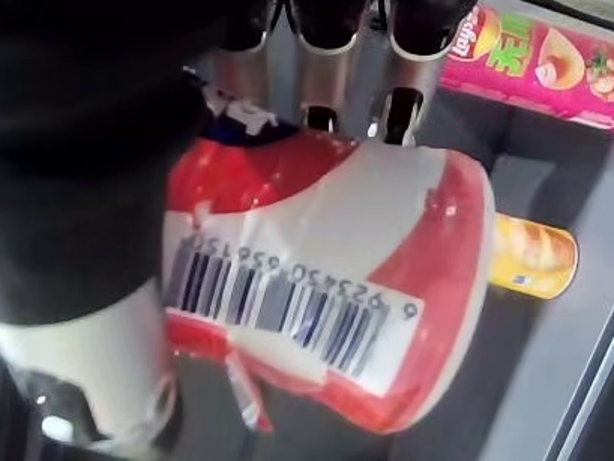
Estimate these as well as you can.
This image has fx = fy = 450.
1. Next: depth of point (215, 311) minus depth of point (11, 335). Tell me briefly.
Roughly 3.2 cm farther from the camera.
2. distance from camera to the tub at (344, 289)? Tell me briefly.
About 9.2 cm.
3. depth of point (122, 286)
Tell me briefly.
It's about 6.6 cm away.
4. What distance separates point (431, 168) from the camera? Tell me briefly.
Depth: 10.0 cm.
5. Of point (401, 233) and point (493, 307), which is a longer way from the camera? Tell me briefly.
My answer is point (493, 307).
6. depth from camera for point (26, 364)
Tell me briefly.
It's roughly 6.7 cm from the lens.
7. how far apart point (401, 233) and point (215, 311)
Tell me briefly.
4.1 cm
